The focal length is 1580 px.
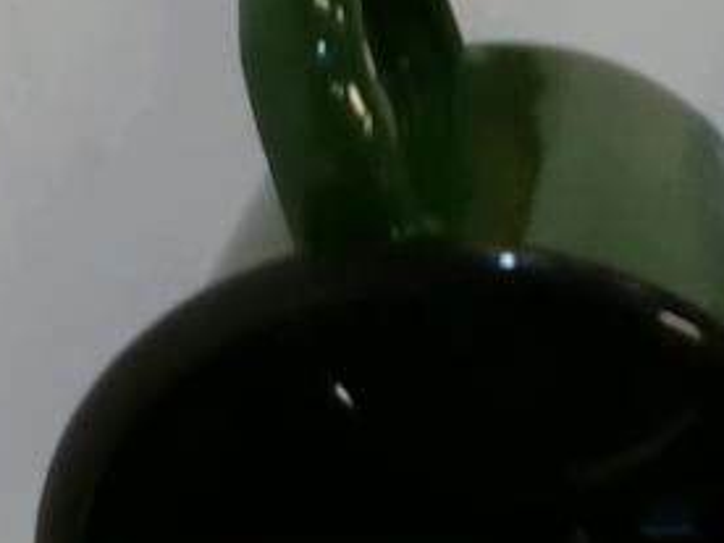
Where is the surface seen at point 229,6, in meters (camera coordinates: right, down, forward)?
(-0.028, -0.057, 0.343)

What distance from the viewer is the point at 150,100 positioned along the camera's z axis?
0.345 metres

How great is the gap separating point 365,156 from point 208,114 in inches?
8.03

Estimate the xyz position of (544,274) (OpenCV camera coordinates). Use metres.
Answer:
(0.016, 0.000, 0.141)

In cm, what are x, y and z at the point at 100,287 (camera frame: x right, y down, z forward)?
(-5.4, 0.3, 34.1)

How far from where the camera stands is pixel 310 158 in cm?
14.1

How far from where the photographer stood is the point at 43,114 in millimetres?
353

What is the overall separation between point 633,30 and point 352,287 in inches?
7.46

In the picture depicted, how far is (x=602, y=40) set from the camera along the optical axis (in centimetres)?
31.6

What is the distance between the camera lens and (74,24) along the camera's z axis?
35.4 cm

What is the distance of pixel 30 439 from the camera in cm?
34.1

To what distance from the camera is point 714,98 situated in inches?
12.10

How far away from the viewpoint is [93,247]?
0.343 meters

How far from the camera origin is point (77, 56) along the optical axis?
0.352 meters
